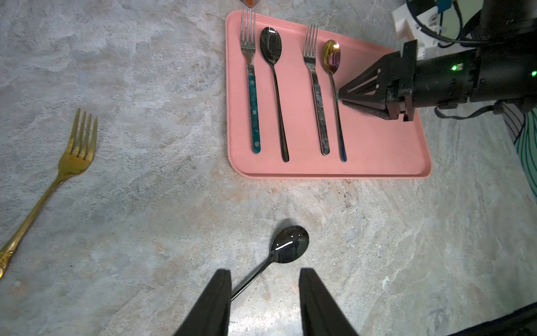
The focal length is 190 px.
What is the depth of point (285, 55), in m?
0.33
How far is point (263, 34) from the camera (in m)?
0.30
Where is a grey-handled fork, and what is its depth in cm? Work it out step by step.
Location: (310, 43)
Edge pixels: (308, 24), (321, 151)
Size in the image = √((321 − 308)² + (151 − 24)²) = 128 px
Real size ≈ 23.5 cm
Distance from the camera = focal length × real size ÷ size in the image = 190 × 23.5 ÷ 128 = 34.9 cm
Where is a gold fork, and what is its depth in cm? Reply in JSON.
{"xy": [77, 156], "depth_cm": 20.6}
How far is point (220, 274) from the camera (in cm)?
8.9
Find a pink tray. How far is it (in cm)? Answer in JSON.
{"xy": [386, 148], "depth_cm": 34.4}
